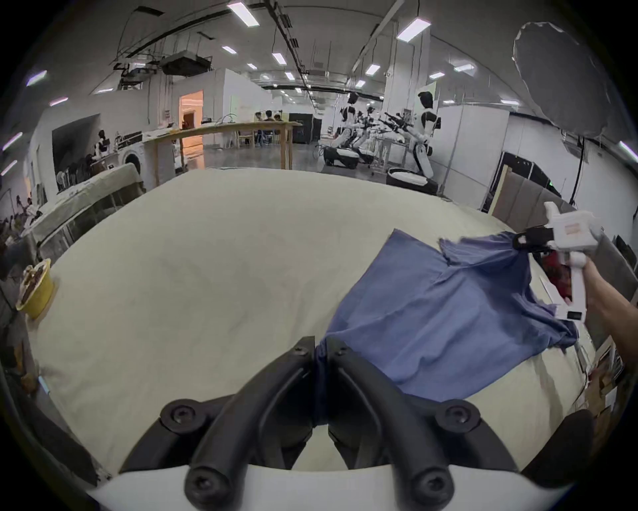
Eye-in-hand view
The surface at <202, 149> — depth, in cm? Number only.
535.2
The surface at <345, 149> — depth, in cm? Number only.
333.4
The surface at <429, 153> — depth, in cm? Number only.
203.3
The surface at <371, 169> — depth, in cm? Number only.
372.3
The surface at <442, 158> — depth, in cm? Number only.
275.0
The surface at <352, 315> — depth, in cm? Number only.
23.9
